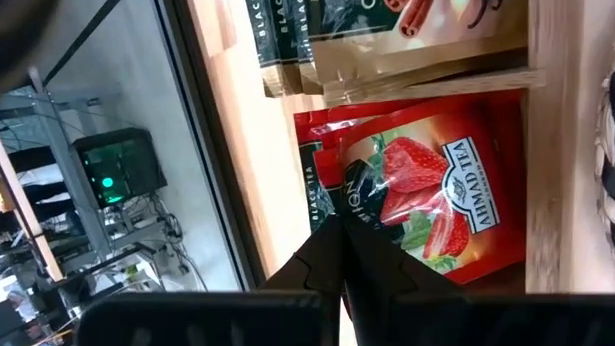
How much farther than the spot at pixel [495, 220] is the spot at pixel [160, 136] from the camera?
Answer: The spot at pixel [160, 136] is 2071 millimeters farther back.
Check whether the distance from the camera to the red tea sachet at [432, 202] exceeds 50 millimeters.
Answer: yes
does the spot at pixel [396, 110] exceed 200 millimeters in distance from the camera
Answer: no
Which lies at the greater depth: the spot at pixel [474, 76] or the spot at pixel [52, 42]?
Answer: It would be the spot at pixel [52, 42].
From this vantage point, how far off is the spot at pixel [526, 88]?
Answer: It's roughly 84 millimeters from the lens.
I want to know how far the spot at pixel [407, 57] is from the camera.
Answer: That's 93 millimeters.
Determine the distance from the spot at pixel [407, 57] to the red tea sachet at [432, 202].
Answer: Straight line: 47 millimeters.
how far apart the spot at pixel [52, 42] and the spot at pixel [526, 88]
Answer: Around 3844 millimeters, point to point.
